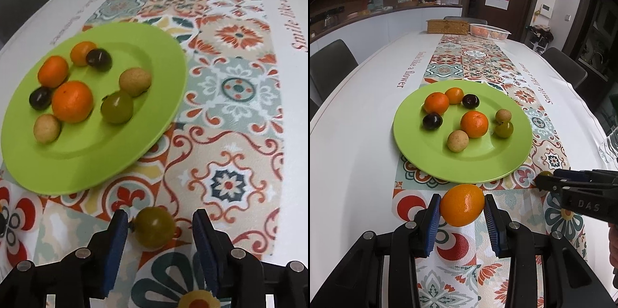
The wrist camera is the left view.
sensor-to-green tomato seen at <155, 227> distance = 12.1 cm.
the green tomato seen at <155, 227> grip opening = 2.8 cm.
